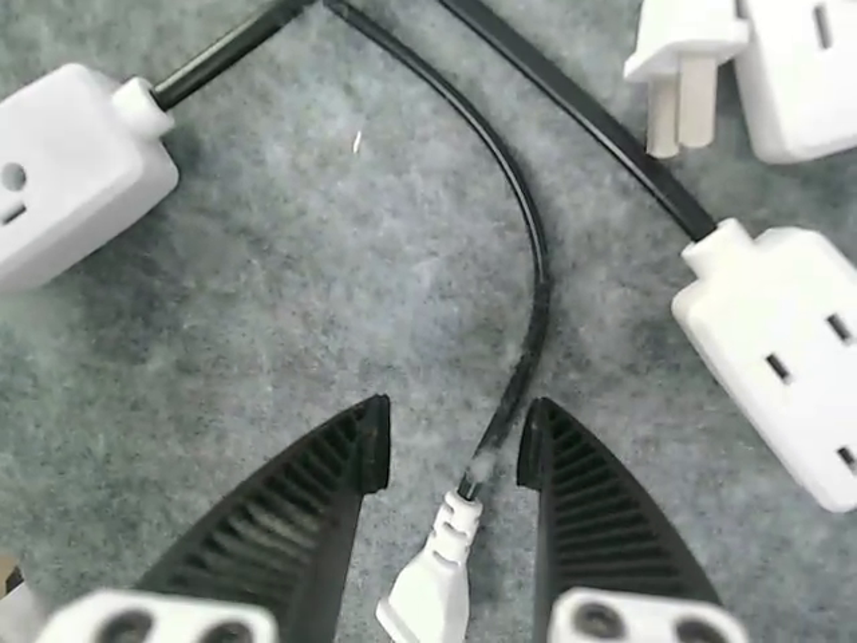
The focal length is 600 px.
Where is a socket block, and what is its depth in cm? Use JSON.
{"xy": [67, 176], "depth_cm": 12.1}
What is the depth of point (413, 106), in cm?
12.8
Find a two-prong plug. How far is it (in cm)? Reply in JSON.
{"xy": [676, 74], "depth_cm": 10.7}
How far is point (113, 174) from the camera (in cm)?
12.0
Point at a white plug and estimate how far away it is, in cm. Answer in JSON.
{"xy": [431, 595], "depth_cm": 14.2}
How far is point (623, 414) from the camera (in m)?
0.14
